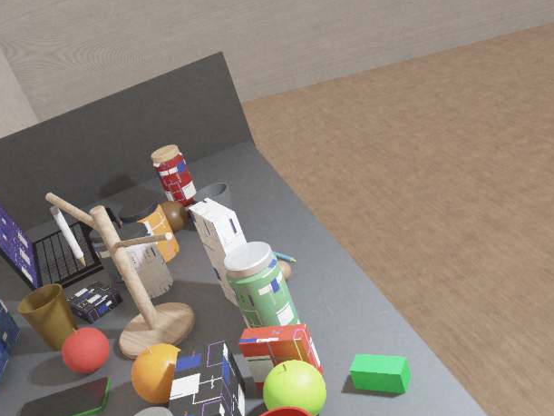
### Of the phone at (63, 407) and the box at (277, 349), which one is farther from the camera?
phone

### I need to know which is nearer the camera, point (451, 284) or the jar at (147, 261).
jar at (147, 261)

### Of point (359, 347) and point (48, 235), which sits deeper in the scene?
point (48, 235)

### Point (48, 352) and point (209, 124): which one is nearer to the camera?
point (48, 352)

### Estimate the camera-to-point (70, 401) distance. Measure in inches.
33.7

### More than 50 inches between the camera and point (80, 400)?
No.

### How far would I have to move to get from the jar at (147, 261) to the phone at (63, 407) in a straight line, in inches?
10.8

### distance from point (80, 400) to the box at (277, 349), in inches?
12.8

